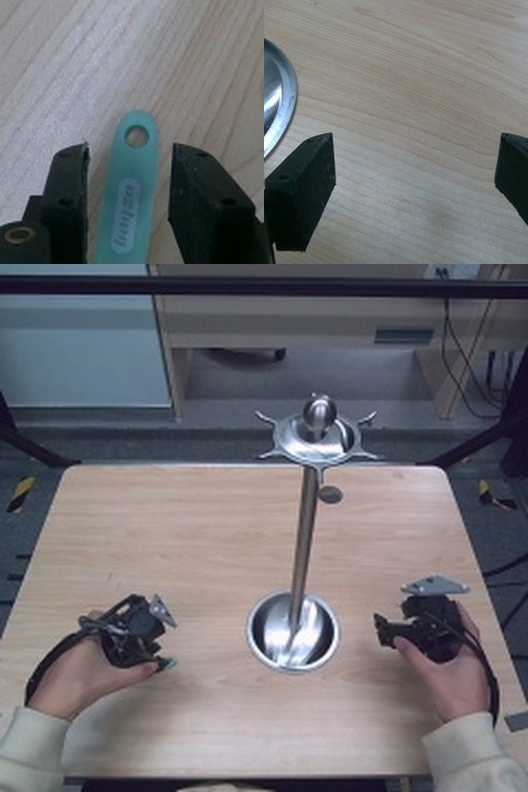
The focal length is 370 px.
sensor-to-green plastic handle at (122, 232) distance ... 5.1in
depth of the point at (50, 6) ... 5.2in
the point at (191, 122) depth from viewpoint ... 5.2in
